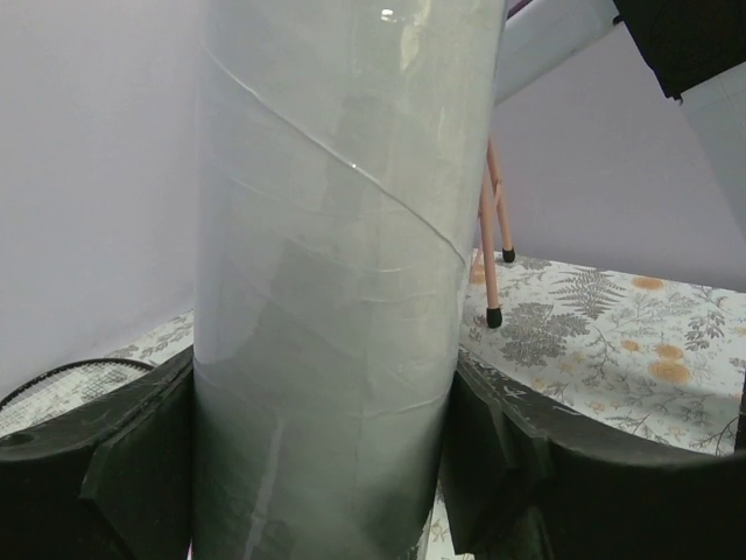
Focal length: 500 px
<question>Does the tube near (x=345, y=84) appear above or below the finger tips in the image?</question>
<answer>Above.</answer>
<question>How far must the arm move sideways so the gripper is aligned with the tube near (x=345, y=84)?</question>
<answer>Right 0.4 cm.</answer>
